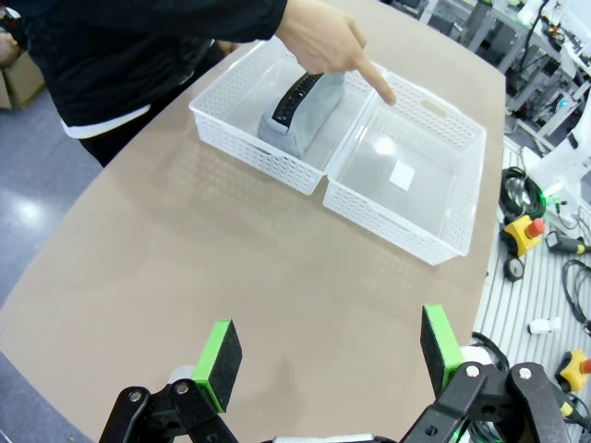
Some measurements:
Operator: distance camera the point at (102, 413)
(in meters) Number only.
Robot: 0.31
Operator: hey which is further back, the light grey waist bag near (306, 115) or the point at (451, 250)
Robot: light grey waist bag near (306, 115)
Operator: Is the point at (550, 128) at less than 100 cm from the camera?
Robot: No.
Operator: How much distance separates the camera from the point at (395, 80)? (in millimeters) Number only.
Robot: 549
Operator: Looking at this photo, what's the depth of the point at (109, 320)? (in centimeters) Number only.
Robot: 36
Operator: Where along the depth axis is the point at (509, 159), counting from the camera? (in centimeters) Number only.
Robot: 83
